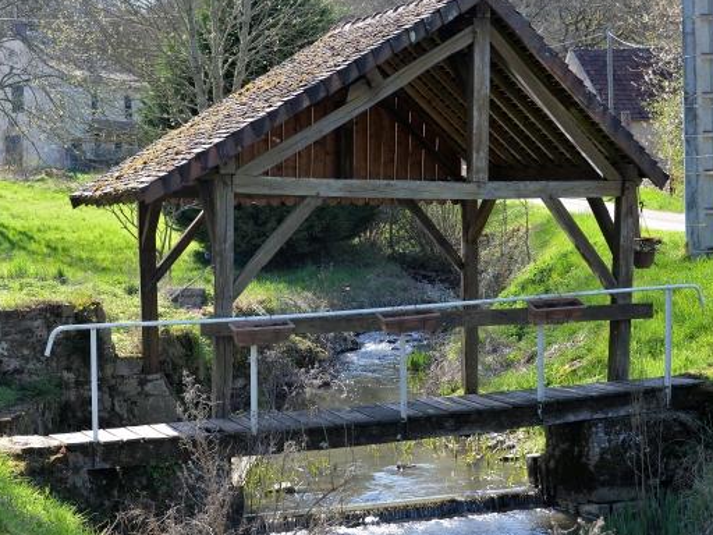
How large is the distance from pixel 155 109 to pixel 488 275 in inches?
284

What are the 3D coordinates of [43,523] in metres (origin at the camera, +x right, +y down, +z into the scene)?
(-1.94, 1.59, 6.79)

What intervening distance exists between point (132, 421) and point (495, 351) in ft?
20.1

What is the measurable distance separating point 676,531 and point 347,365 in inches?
363

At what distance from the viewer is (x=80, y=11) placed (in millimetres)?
24566

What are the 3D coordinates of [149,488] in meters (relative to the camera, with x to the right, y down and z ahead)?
(-1.65, 1.76, 8.69)

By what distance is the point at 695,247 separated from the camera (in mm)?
14563

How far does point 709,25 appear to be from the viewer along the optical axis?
47.5 feet

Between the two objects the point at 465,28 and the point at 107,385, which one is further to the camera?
the point at 107,385

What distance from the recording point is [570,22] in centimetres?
4061

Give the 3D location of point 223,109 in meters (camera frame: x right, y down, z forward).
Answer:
(-1.35, -1.61, 11.05)

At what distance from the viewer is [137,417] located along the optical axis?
39.2 ft

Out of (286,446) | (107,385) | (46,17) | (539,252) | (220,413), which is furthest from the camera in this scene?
(46,17)

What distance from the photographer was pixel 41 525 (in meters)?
6.73

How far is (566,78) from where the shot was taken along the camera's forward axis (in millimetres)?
9985

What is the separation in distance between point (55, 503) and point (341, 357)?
11073 millimetres

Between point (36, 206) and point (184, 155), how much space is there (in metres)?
19.3

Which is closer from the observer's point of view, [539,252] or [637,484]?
[637,484]

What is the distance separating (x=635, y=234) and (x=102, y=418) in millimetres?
5939

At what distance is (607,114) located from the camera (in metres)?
10.2

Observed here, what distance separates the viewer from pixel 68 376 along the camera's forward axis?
11280 millimetres

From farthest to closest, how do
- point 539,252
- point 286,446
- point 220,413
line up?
point 539,252
point 220,413
point 286,446
